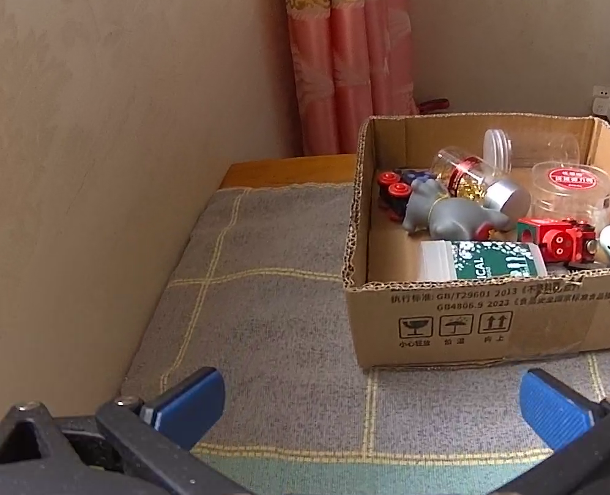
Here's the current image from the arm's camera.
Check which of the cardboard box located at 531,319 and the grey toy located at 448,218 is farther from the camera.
That's the grey toy.

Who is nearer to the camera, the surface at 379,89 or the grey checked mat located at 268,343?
Should be the grey checked mat located at 268,343.

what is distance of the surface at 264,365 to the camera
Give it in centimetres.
It's roughly 31.3 centimetres from the lens.

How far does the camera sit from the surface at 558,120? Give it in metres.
Close to 0.403 metres.

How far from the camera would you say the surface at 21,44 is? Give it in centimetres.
21.6 centimetres or so.

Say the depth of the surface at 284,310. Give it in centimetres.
Close to 34.9 centimetres.

